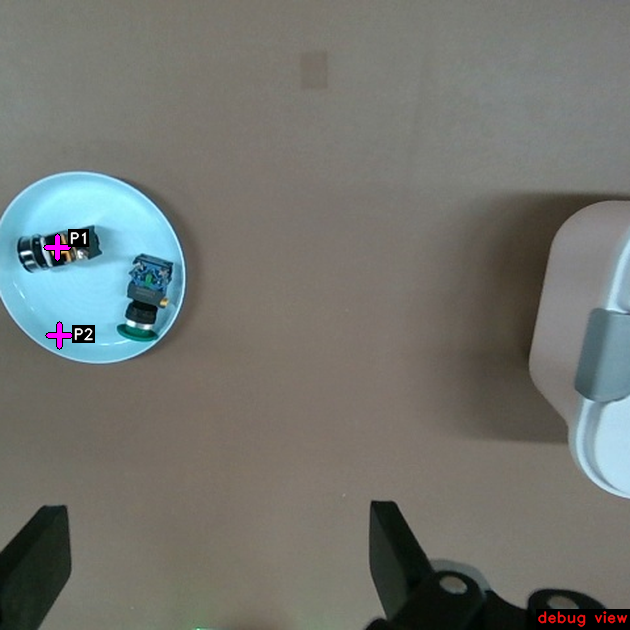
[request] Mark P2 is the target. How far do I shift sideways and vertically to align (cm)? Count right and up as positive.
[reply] (-19, +2)
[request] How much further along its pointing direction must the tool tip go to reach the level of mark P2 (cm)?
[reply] 35
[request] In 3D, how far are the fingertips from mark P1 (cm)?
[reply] 36
